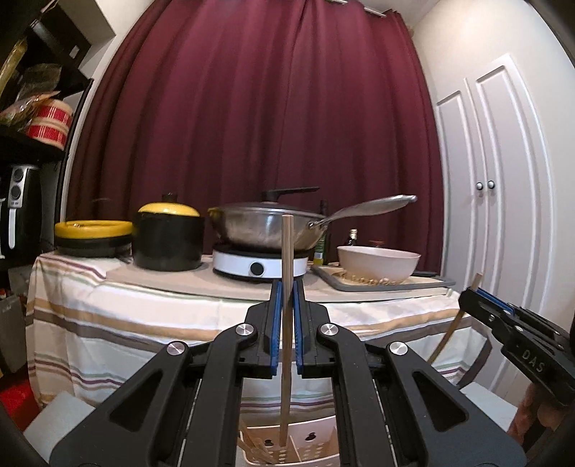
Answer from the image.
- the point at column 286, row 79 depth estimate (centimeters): 81.1
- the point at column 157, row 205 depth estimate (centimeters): 48.5
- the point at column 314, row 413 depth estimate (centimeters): 35.3
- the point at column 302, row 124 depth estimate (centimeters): 85.8
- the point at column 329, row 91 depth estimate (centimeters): 86.1
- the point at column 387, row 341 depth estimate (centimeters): 37.2
